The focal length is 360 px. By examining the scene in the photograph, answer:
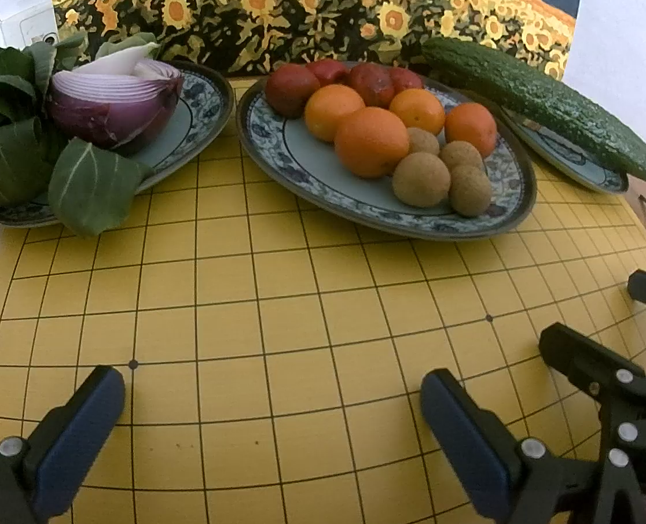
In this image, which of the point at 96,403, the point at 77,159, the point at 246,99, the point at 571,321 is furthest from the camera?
the point at 246,99

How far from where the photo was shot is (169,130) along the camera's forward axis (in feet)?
0.603

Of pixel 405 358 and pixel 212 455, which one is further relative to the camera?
pixel 405 358

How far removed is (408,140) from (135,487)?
0.177 m

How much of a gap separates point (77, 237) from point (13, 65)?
9.2 centimetres

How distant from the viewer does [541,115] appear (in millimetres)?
222

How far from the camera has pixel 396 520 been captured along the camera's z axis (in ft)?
0.292

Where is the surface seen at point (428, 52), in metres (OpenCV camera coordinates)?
(0.086, -0.159, 0.230)

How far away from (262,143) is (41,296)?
0.426ft

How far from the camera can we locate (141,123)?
0.456 ft

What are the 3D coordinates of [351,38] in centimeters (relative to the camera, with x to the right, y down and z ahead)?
(2.9, -18.2, 24.9)

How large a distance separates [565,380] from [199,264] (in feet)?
0.554

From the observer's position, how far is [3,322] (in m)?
0.106

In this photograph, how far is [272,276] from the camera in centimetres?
13.9

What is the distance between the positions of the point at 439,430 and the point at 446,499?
0.030 metres

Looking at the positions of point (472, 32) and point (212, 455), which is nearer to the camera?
point (212, 455)

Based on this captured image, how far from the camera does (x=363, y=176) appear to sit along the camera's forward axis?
0.543ft

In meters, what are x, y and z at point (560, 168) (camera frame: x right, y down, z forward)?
(0.176, -0.068, 0.211)

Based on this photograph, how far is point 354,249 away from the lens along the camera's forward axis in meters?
0.152

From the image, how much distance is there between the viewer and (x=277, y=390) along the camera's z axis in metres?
0.112

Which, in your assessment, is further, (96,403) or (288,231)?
(288,231)

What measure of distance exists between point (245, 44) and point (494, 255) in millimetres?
233

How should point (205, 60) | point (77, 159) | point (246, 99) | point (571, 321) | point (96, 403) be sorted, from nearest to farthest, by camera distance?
point (96, 403) < point (77, 159) < point (571, 321) < point (246, 99) < point (205, 60)
